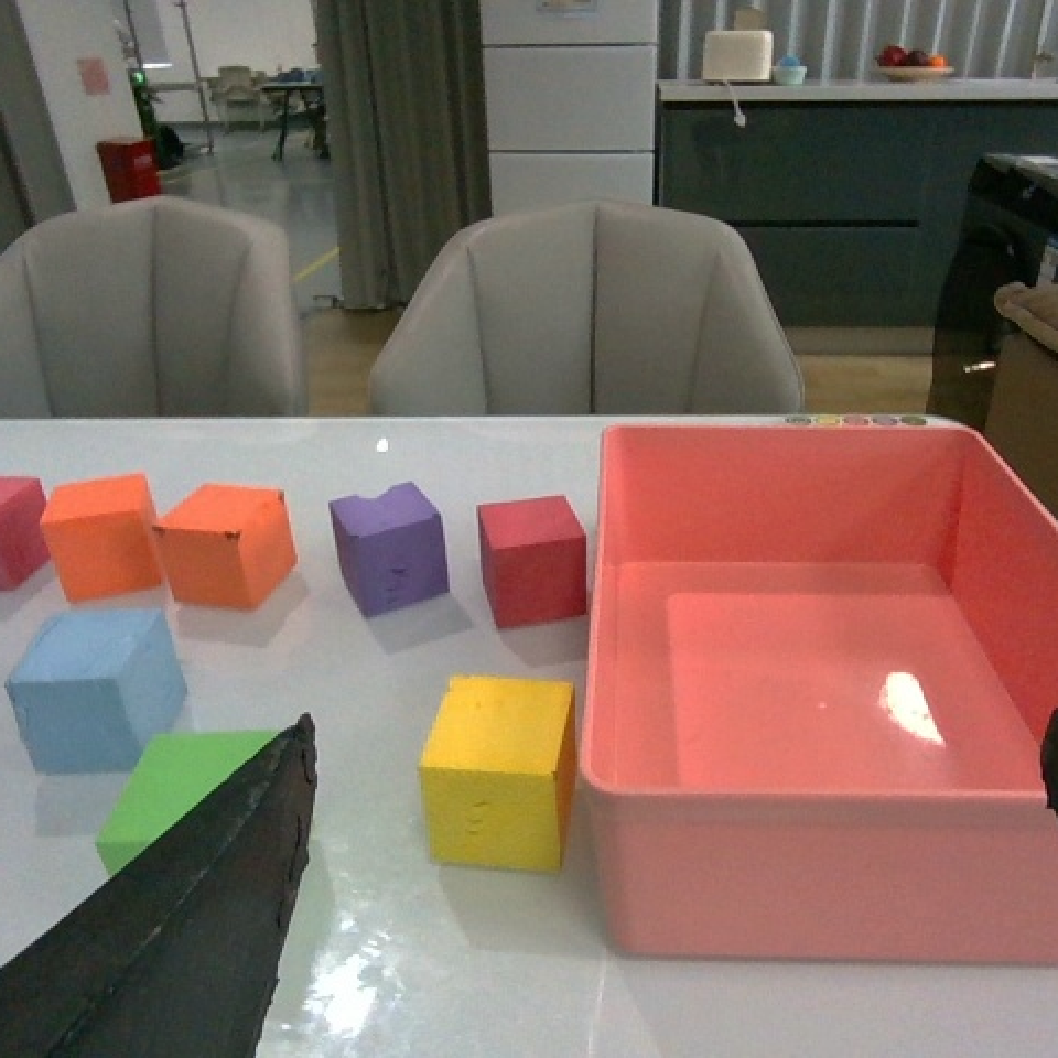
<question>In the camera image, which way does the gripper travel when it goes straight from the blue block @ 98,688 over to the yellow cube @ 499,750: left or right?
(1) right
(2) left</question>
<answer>(1) right</answer>
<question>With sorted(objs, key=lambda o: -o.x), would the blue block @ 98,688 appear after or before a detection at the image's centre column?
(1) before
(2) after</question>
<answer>(2) after</answer>
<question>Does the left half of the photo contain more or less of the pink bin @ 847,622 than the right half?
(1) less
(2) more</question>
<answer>(1) less</answer>
